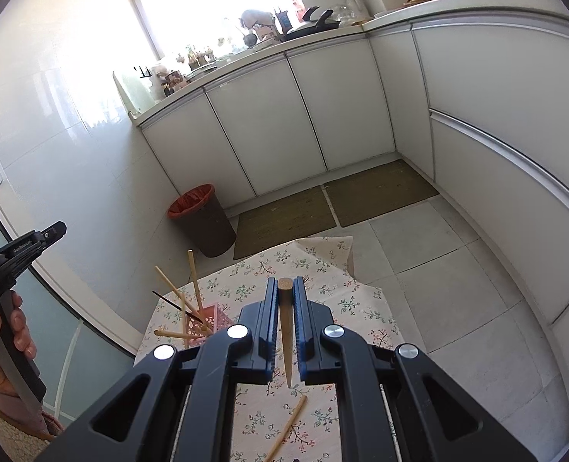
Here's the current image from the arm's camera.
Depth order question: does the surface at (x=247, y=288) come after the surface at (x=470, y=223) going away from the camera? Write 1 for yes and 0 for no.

0

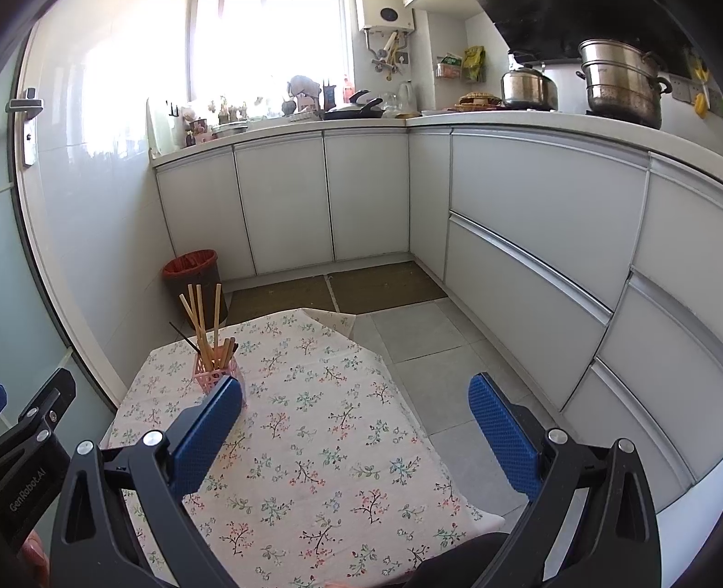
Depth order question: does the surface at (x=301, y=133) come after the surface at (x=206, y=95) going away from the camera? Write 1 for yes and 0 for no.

0

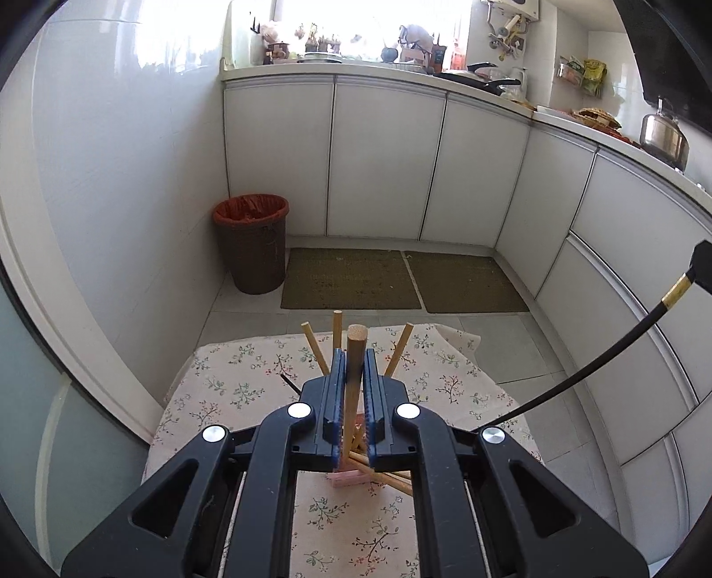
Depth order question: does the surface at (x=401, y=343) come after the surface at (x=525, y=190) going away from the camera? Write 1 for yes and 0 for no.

0

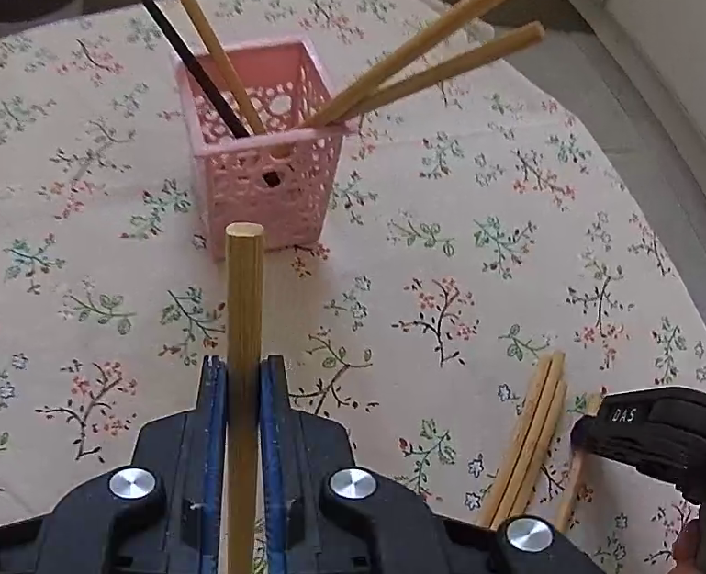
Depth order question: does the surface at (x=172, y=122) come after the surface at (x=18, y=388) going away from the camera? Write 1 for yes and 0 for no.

1

